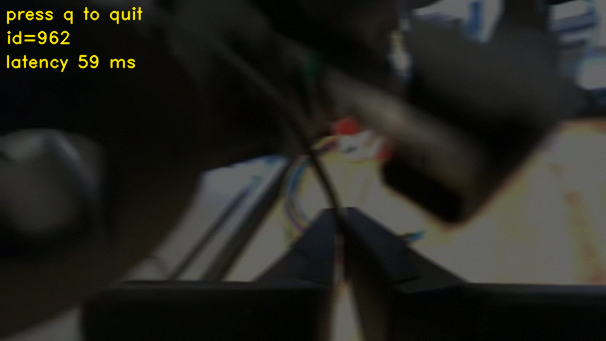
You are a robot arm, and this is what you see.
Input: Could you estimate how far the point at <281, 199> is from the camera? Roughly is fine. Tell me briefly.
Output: Estimated at 50 centimeters.
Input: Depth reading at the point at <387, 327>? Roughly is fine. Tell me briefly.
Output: About 6 centimeters.
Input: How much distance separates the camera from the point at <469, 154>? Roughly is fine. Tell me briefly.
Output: 7 centimeters.
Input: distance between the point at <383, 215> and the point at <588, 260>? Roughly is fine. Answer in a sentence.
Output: It comes to 21 centimeters.
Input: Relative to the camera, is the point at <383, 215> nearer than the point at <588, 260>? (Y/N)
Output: N
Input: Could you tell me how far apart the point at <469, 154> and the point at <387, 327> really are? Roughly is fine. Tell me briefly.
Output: Close to 4 centimeters.
